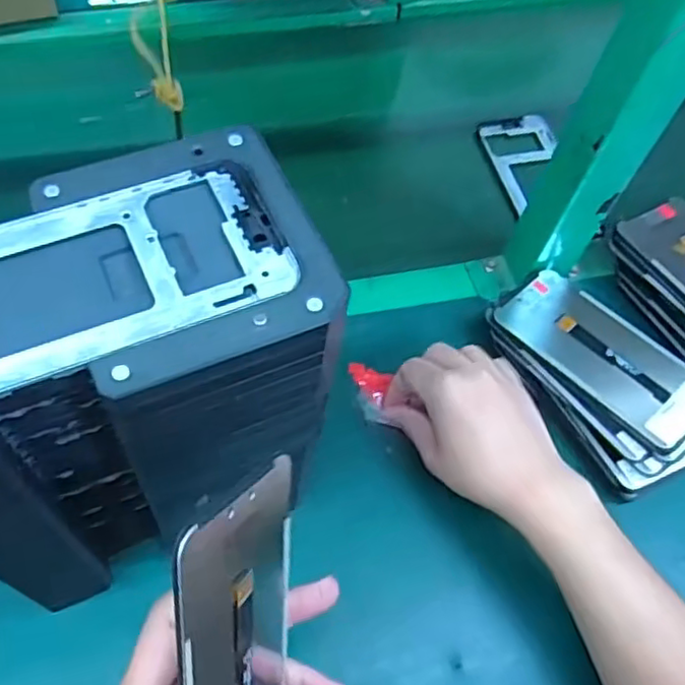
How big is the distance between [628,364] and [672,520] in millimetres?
115

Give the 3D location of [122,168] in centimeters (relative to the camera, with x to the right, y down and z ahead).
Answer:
(-9.6, -7.6, 28.8)

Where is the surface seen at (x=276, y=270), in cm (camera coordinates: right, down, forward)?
(-2.7, -2.9, 27.1)

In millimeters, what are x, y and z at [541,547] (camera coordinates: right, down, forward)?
(123, 128, 423)

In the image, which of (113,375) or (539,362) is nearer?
(113,375)

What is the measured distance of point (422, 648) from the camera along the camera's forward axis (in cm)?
42.8

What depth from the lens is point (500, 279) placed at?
59.1 centimetres

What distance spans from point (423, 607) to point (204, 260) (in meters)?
0.288

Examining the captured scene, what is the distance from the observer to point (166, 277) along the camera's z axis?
263 millimetres

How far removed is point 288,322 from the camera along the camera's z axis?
0.841ft

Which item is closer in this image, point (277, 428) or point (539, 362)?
point (277, 428)

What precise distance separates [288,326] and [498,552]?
27.7 centimetres

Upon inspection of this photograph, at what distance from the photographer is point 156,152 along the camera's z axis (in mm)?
294

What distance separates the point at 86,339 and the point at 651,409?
1.322ft

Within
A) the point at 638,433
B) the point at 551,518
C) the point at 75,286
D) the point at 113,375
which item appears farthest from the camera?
the point at 638,433

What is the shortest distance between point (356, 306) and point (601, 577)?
27.0 cm

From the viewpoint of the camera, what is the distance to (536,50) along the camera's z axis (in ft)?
2.837

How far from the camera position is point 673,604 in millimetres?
396

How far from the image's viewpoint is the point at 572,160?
1.588 ft

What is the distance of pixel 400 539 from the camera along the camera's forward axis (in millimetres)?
460

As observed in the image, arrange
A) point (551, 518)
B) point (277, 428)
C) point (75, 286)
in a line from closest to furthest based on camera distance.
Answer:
point (75, 286)
point (277, 428)
point (551, 518)

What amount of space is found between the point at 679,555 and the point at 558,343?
17.0 cm

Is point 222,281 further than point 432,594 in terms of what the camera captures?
No
